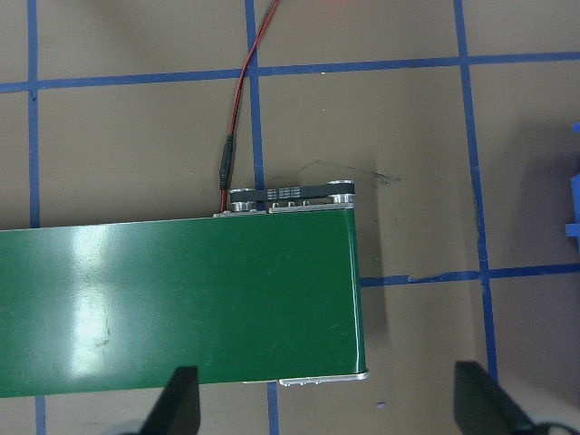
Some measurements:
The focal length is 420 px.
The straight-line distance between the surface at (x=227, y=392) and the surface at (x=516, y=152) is forty-one centimetres.
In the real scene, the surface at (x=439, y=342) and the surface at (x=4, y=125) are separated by fifty-three centimetres, point to point.
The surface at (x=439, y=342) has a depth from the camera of forty-five centimetres.
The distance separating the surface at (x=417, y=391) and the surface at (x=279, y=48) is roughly forty centimetres.
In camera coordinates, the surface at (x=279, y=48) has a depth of forty-six centimetres.
